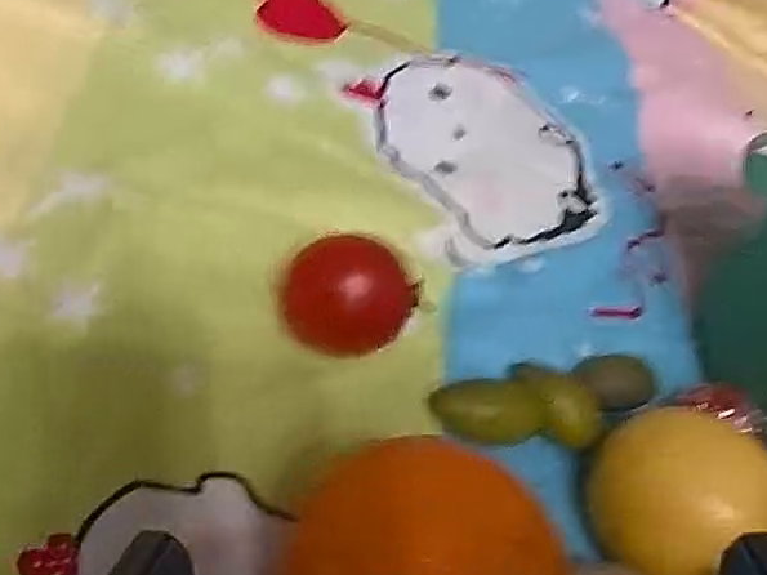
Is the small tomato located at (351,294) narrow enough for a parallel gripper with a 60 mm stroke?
yes
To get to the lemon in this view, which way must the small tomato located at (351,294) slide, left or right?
right
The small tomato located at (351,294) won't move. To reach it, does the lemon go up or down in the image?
up
